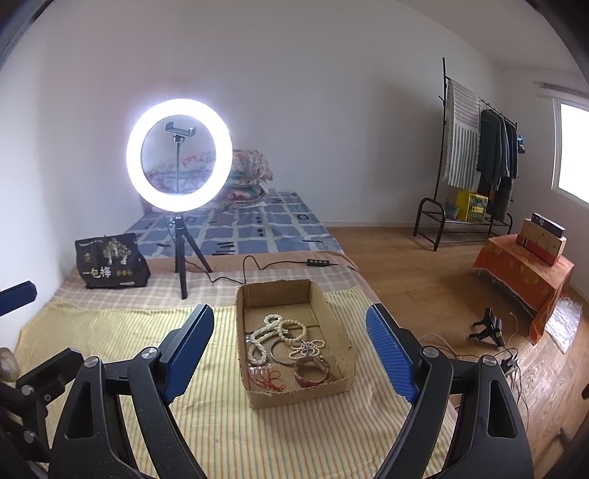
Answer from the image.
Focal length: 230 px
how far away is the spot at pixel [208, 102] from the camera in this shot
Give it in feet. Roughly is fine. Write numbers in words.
four feet
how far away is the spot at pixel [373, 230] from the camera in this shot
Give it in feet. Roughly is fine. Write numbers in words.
six feet
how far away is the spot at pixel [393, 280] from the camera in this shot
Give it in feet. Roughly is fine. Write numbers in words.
four feet
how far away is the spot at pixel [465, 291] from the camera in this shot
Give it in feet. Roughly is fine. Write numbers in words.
four feet
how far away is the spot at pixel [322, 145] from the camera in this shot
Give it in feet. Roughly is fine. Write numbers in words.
five feet
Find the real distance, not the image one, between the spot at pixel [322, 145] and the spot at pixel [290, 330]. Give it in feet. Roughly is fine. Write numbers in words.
five feet
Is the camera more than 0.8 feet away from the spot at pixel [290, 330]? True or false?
true
